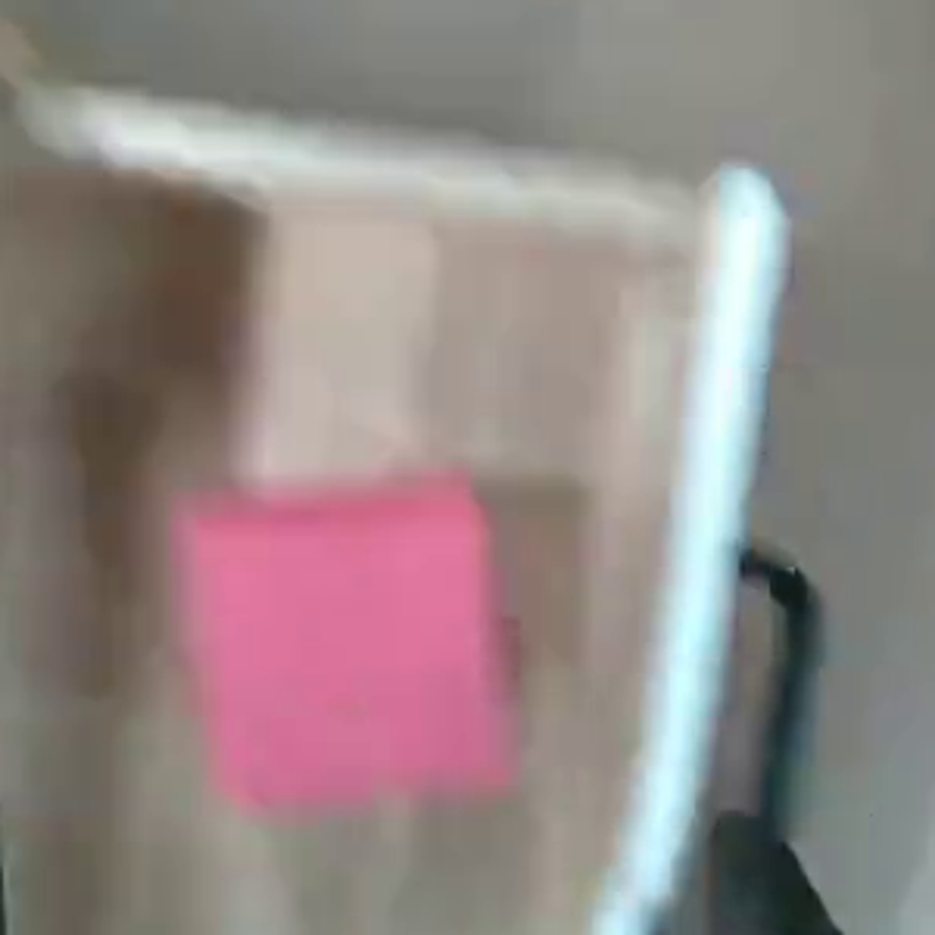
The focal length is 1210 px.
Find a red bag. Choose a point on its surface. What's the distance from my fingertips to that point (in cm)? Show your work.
Where the fingertips would meet: at (362, 827), depth ≈ 15.6 cm
Red bag: at (353, 637), depth ≈ 26.3 cm
Forward = object depth - fingertip depth = 26.3 - 15.6 = 10.7 cm
Right of the fingertips ≈ -0.7 cm
Down from the fingertips ≈ -0.7 cm
Total distance = sqrt(forward^2 + right^2 + down^2) = sqrt(10.7^2 + (-0.7)^2 + (-0.7)^2) = 10.7 cm
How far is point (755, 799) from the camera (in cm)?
38.3
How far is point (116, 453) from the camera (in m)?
0.336
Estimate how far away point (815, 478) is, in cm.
38.1
